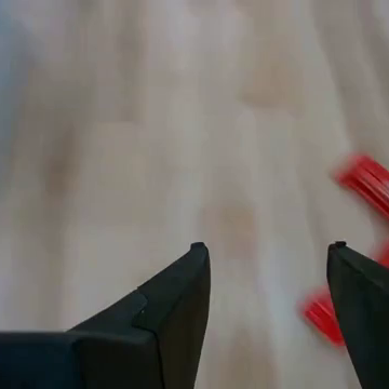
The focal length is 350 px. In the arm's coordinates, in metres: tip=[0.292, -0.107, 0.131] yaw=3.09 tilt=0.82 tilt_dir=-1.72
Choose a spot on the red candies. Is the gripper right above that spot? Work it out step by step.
Red candies: pixel (387, 200)
Going straight down, the gripper lands at: (233, 319)
Gap right in the picture ≈ 0.115 m
Gap up in the picture ≈ 0.084 m
Picture right, in the arm's axes = (cos(yaw), sin(yaw)) = (cos(3.09), sin(3.09)) = (-0.999, 0.052)
Picture up, in the arm's axes = (-sin(yaw), cos(yaw)) = (-0.052, -0.999)
Move = gap right · picture right + gap up · picture up = 0.115 · (-0.999, 0.052) + 0.084 · (-0.052, -0.999) = (-0.119, -0.078) m
New position = tip + move = (0.292, -0.107) + (-0.119, -0.078) = (0.173, -0.185) m
Length of the move = √((-0.119)² + (-0.078)²) = 0.142 m
Lined up (within 0.02 m)? 0.142 ≥ 0.02, so no
